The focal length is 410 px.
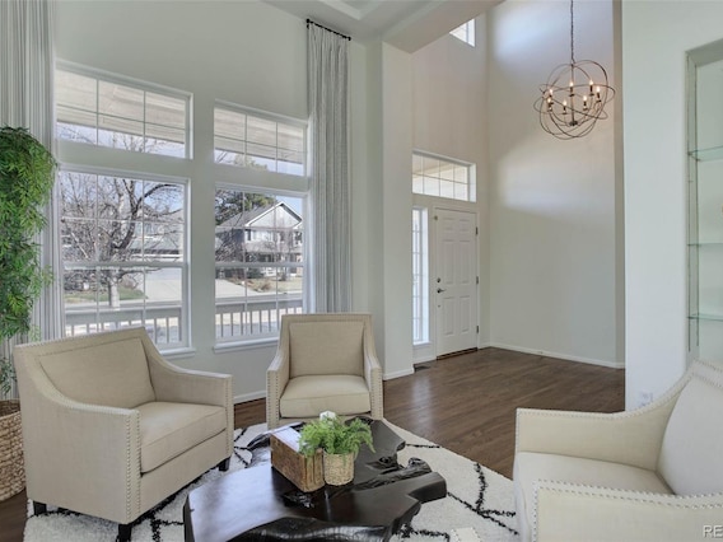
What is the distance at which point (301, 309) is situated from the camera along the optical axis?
443cm

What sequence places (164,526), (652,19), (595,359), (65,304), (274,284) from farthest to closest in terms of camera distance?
(595,359)
(274,284)
(65,304)
(652,19)
(164,526)

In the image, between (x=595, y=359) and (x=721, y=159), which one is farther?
(x=595, y=359)

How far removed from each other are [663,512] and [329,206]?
3732 mm

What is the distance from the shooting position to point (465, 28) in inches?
239

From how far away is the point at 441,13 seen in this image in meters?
4.06

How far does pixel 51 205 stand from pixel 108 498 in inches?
84.2

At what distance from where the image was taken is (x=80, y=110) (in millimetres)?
3276

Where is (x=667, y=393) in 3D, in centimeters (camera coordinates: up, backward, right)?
(-52, -169, 131)

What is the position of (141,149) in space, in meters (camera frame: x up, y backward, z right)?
(1.02, -3.52, -1.84)

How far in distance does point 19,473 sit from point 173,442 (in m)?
1.12

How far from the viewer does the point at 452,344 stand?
5.80 metres

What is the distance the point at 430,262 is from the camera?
555cm

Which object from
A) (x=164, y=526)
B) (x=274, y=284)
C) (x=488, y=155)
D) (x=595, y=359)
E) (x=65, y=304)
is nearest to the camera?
(x=164, y=526)

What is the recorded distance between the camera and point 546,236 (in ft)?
18.4

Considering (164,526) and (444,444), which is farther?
(444,444)

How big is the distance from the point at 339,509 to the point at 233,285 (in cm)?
290

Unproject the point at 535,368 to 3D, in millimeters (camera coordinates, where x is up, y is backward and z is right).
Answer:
(-1203, -4957, 2150)

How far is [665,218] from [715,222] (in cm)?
26

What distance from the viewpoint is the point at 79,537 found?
1964mm

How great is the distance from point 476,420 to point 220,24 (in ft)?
13.8

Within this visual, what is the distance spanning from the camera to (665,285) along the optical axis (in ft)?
7.80

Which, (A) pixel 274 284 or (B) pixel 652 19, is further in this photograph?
(A) pixel 274 284
